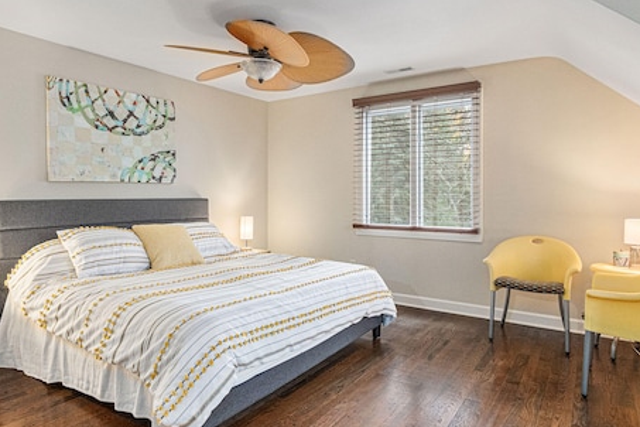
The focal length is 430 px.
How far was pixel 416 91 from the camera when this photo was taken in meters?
4.59

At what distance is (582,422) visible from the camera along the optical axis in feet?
7.96

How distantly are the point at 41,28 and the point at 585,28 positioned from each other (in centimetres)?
395

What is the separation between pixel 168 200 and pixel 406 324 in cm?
273

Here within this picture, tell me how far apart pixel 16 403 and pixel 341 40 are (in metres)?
3.39

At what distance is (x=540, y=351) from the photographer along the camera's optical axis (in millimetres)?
3488

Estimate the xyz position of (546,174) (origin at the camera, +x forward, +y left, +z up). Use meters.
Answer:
(4.01, -2.12, 0.37)

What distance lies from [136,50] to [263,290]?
252 cm

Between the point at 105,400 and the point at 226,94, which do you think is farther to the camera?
the point at 226,94

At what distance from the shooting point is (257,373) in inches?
92.4

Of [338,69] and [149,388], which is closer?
[149,388]

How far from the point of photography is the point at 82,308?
257cm

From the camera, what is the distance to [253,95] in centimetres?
545

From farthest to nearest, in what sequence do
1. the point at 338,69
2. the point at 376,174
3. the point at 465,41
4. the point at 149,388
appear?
the point at 376,174 → the point at 465,41 → the point at 338,69 → the point at 149,388

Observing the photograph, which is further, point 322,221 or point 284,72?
point 322,221

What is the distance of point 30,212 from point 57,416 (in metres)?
1.71

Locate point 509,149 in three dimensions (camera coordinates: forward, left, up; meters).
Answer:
(4.17, -1.85, 0.63)

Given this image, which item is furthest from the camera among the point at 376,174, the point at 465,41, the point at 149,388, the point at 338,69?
the point at 376,174

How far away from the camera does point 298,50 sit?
249 cm

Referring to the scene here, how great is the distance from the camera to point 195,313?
2257mm

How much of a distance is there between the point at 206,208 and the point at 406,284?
2.43 m

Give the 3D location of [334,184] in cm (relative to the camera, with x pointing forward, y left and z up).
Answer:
(529, -17, 36)

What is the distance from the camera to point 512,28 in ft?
10.6
